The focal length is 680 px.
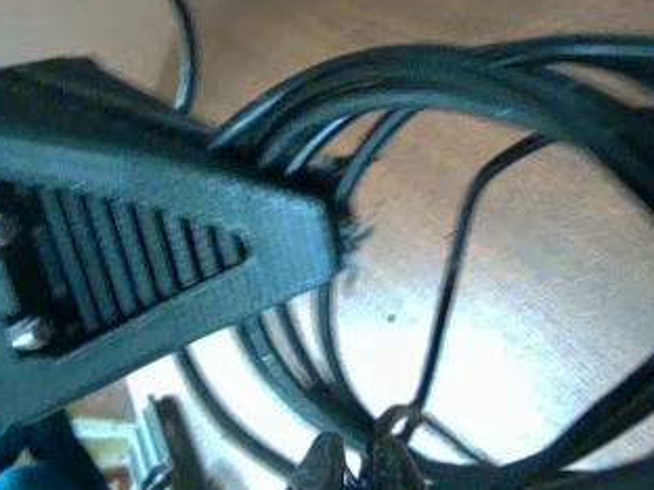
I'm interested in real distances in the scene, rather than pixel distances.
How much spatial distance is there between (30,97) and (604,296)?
7.95 inches

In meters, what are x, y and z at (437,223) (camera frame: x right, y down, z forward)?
(0.055, -0.011, 0.336)

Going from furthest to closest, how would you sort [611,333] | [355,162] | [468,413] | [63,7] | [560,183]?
[63,7]
[468,413]
[560,183]
[611,333]
[355,162]

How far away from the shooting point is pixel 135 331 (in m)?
0.129

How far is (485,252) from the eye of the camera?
30.3 centimetres

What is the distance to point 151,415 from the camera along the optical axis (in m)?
0.559

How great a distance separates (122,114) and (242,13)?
1.768 ft

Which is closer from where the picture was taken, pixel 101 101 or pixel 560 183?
pixel 101 101

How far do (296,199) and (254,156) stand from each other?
1.2cm

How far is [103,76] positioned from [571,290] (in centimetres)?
19.0

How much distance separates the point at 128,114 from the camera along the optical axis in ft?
0.426

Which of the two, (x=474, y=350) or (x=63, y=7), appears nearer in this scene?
(x=474, y=350)

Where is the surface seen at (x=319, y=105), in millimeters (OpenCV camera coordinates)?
(-1, -22, 108)

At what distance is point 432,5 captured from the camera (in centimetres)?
37.4

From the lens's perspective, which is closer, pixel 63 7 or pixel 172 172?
pixel 172 172

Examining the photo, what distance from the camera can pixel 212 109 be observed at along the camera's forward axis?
0.647 metres

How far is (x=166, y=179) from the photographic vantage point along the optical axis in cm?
11.7

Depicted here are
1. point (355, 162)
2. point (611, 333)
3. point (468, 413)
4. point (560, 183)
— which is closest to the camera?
point (355, 162)

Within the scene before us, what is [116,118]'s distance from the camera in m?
0.127

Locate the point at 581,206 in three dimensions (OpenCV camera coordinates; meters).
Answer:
(0.100, -0.015, 0.262)

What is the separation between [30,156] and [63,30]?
2.395 feet

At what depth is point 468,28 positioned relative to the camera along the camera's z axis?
1.128ft

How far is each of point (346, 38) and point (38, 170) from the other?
360 millimetres
